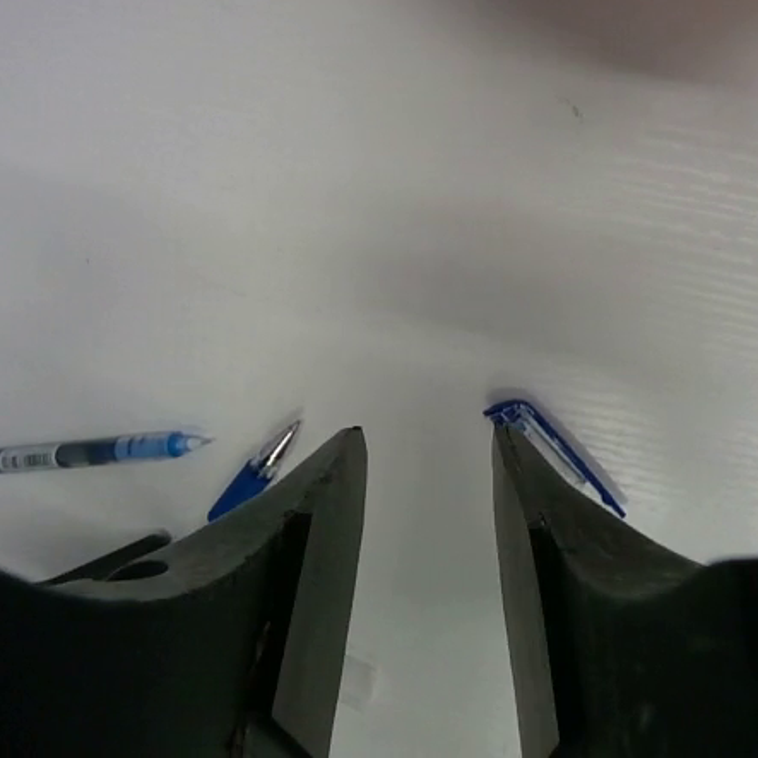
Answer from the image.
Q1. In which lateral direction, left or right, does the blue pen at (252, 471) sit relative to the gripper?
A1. left

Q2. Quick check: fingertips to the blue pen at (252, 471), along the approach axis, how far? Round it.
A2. about 4 centimeters

